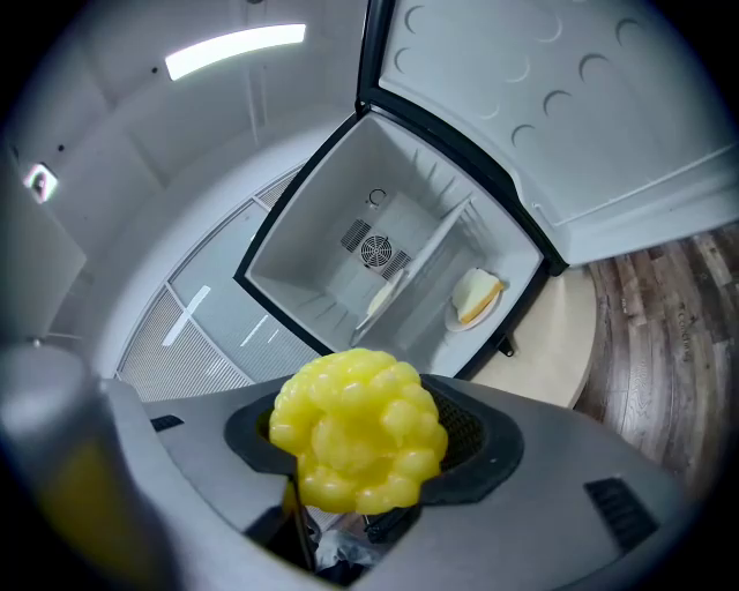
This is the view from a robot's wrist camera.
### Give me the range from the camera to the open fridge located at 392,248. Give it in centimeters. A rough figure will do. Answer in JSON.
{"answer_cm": 45}

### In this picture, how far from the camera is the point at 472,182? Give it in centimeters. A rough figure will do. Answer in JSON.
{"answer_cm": 23}

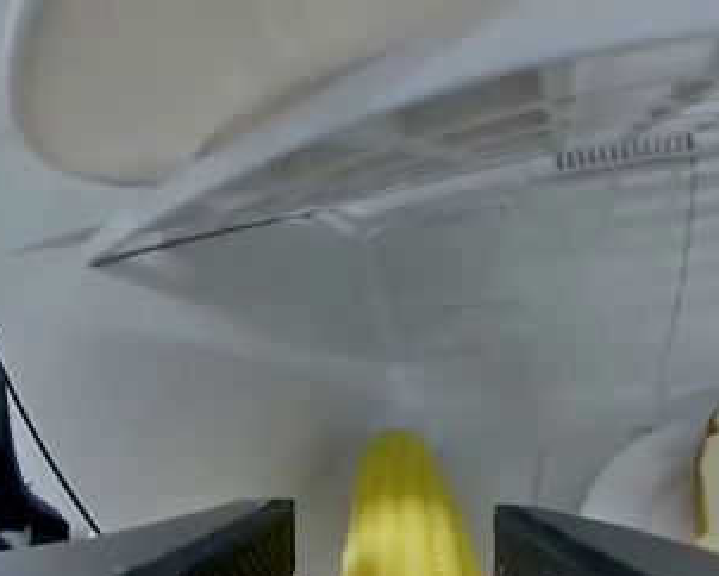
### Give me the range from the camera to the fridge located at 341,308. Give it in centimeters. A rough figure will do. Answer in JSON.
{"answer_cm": 21}

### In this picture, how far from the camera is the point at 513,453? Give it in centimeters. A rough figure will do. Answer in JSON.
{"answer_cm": 17}

